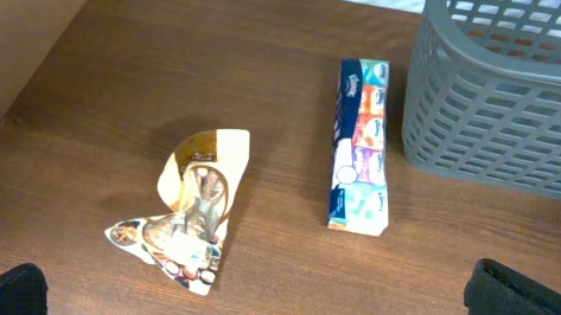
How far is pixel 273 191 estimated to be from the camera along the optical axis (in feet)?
1.82

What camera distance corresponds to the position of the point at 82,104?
62.8 centimetres

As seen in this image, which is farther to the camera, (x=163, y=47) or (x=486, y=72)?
(x=163, y=47)

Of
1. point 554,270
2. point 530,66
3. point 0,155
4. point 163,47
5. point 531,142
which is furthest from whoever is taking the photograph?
point 163,47

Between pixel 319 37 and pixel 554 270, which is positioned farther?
pixel 319 37

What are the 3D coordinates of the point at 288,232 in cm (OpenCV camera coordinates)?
(1.1, 10.2, 52.6)

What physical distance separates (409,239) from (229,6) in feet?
1.75

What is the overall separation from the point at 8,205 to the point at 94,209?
0.13 m

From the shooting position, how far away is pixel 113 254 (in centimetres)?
51.1

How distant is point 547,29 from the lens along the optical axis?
0.60m

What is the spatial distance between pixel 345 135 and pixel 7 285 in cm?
47.8

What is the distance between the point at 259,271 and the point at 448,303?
9.49 inches

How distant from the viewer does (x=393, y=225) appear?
53.1cm

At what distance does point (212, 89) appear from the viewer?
2.107 feet

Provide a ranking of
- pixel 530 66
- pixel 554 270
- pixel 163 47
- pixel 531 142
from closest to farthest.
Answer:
1. pixel 530 66
2. pixel 531 142
3. pixel 554 270
4. pixel 163 47

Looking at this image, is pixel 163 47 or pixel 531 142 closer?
pixel 531 142

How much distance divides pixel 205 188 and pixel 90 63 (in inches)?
13.84

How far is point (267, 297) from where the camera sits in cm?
48.7

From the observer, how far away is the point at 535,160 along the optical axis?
0.46 m

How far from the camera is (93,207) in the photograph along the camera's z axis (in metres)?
0.54

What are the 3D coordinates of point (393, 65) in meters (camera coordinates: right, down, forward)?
(0.195, -0.159, 0.666)

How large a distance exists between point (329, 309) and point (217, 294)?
5.54 inches

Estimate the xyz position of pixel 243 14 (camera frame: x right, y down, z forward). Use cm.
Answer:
(-7.0, -27.2, 72.6)
